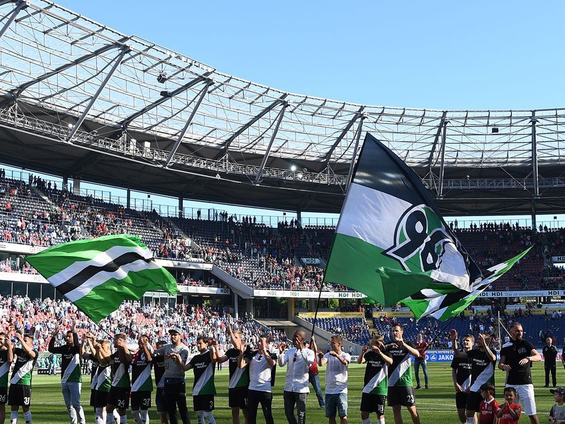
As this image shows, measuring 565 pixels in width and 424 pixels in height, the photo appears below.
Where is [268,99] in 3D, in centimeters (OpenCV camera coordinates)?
(-96, -753, 5282)

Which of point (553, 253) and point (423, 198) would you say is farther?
point (553, 253)

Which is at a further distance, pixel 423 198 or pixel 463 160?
pixel 463 160

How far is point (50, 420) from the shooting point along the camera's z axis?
17.3m

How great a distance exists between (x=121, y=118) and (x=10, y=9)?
46.6 ft

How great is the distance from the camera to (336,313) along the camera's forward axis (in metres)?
69.4

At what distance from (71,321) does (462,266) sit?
38487 mm

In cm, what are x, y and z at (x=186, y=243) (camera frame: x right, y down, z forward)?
(-791, 258, 6430)

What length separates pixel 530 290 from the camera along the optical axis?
2652 inches

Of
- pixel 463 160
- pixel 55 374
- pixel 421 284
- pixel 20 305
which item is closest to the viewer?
pixel 421 284

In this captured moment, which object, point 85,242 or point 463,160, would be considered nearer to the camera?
point 85,242

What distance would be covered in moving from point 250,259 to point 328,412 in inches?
2161

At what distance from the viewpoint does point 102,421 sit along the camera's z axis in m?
14.1

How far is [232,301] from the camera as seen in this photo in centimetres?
6563

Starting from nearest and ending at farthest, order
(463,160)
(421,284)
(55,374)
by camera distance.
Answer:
(421,284) < (55,374) < (463,160)

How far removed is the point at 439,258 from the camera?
12.7m

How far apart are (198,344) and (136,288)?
192cm

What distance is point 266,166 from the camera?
64886mm

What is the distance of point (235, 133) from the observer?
56.7 metres

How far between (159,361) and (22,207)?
43947 millimetres

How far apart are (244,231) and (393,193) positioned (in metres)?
58.7

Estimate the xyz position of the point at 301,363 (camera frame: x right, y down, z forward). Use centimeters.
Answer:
(32, 246, 1263)

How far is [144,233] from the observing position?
61.7m
